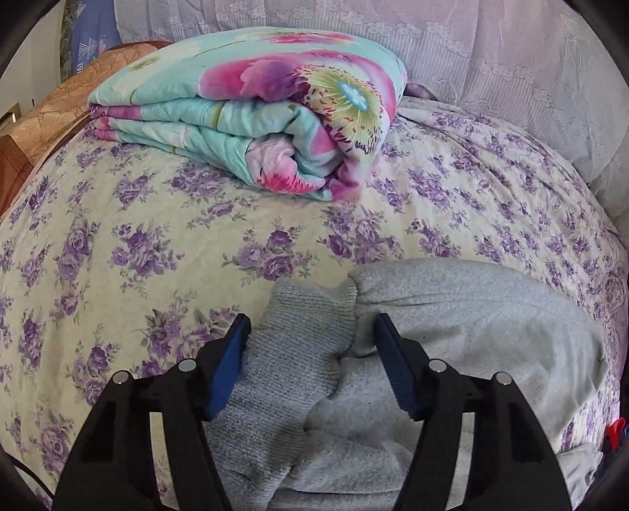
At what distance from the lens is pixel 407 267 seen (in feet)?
0.438

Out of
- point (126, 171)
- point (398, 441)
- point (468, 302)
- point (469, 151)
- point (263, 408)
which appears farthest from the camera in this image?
point (469, 151)

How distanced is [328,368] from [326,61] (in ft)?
0.828

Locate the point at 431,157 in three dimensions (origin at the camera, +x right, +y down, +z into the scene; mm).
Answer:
(191, -160, 328)

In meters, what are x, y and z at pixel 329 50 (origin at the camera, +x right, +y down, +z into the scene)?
(0.021, -0.254, 0.213)

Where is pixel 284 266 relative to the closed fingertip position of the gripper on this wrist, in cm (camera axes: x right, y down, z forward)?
(-1.8, -2.9, 3.3)

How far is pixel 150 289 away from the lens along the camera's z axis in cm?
13.7

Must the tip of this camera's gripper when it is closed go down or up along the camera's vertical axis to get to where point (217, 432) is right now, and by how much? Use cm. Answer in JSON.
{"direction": "down", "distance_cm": 4.5}

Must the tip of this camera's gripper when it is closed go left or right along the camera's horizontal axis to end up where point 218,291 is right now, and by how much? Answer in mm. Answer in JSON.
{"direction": "left", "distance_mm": 59}

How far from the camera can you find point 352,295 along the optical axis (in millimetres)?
119

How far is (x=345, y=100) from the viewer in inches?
5.84

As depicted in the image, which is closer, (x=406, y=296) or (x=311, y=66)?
(x=406, y=296)

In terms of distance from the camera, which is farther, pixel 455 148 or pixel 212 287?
pixel 455 148

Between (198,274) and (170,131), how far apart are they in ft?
0.553

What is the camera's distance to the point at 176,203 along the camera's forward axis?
0.590 feet

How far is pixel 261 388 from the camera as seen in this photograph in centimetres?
9.4

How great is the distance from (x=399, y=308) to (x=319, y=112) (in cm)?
14.0

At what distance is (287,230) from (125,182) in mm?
175

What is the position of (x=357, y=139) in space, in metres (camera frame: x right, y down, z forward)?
(0.034, -0.088, 0.161)

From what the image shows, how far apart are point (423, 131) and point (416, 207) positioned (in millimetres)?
231

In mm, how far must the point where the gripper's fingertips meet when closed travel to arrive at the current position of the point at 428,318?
71

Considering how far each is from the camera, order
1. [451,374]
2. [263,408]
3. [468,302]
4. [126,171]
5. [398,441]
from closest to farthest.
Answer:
[451,374] → [263,408] → [398,441] → [468,302] → [126,171]

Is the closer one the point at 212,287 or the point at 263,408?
the point at 263,408

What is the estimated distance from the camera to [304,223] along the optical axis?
18.8cm

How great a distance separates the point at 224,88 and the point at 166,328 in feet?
0.624

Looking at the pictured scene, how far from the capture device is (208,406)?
0.063 meters

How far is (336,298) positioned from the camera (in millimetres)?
117
